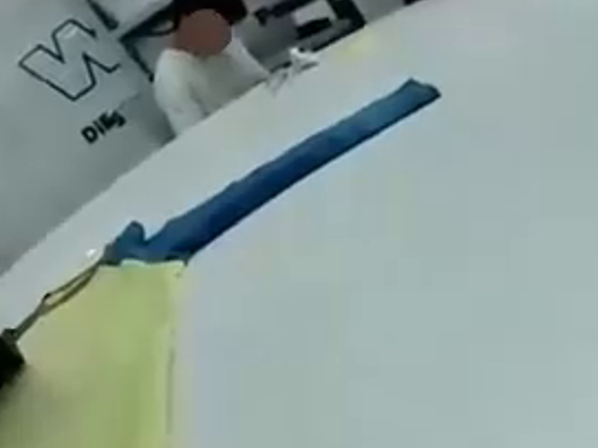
Operator: Could you estimate how far the blue strip near column 276, row 173 is from the camera? Give it in mm. Tell me briefly.
Robot: The depth is 456 mm.
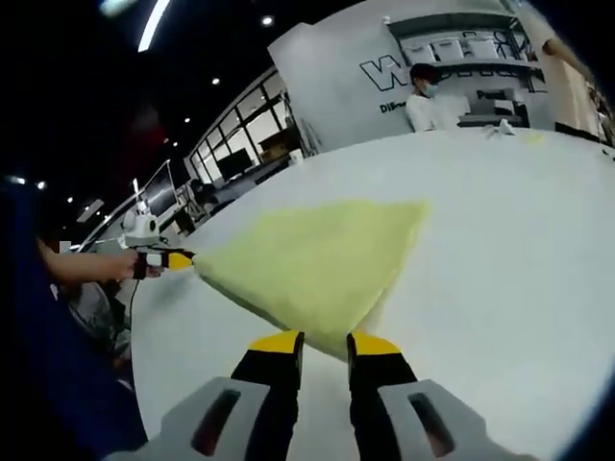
Operator: Could you estimate how far point column 304, row 405 is from the camera? Give it in mm. Tell me briefly.
Robot: The depth is 102 mm.
